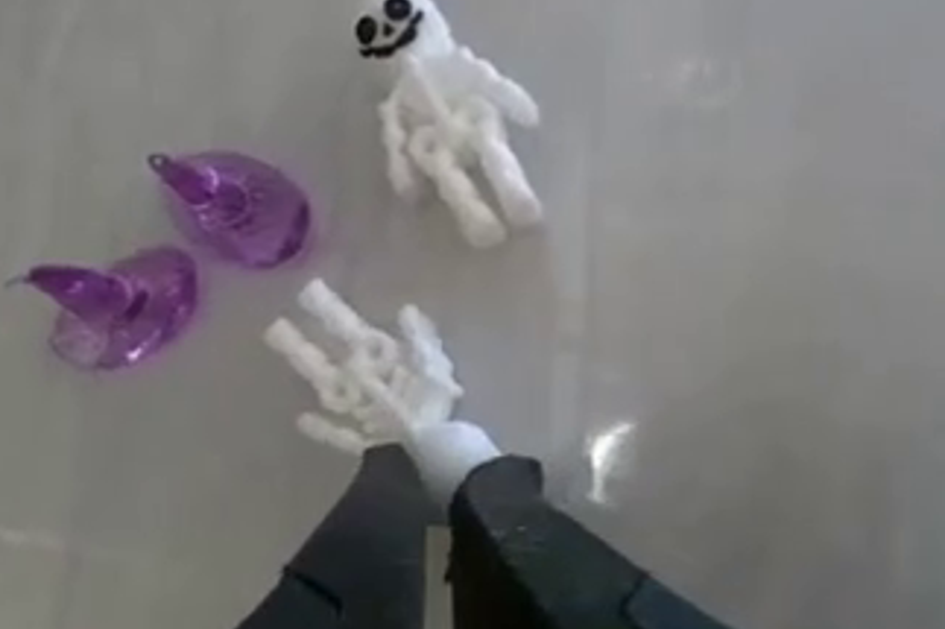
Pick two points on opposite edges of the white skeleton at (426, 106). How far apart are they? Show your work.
True size ≈ 3.2 cm
Edges: (355, 37), (539, 217)
Apparent size = √((539 - 355)² + (217 - 37)²) = 257 px
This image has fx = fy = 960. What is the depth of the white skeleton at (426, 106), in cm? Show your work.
Depth = focal length · true size / apparent size = 960 · 3.2 / 257 = 12.0 cm
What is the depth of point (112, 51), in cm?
14.2
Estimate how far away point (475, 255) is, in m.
0.117
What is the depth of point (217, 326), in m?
0.128
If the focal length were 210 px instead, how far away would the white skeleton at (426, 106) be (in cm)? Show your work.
Depth = focal length · true size / apparent size = 210 · 3.2 / 257 = 2.6 cm
